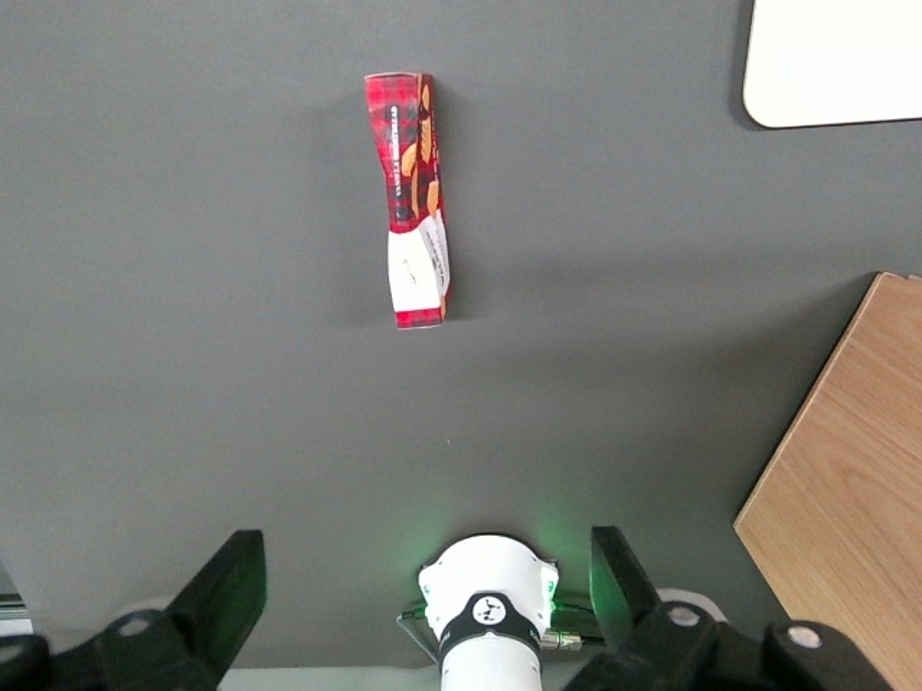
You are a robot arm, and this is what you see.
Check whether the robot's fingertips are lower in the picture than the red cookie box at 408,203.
yes
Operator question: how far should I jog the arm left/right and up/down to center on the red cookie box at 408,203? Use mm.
left: 33 millimeters, up: 124 millimeters
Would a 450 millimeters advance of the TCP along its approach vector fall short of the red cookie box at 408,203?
no
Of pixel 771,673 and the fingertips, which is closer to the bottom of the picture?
pixel 771,673
